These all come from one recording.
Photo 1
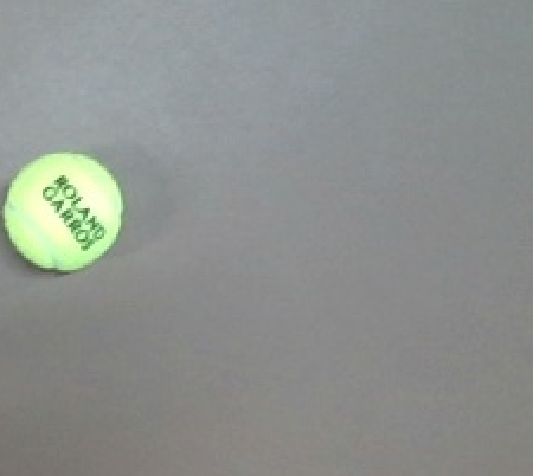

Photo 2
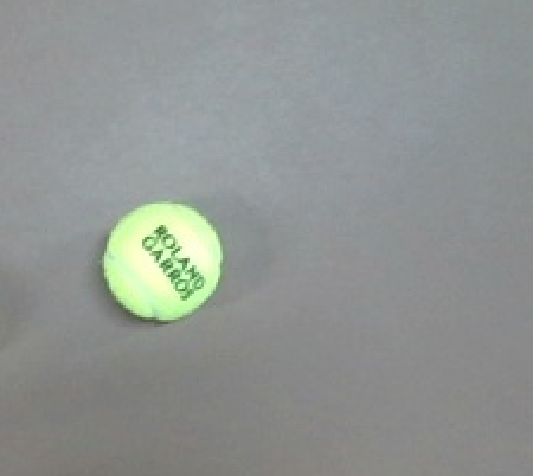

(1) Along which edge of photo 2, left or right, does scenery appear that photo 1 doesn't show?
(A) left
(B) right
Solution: (A)
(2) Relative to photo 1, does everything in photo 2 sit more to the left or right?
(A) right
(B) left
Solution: (A)
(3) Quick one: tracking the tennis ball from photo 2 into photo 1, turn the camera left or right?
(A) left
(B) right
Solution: (A)
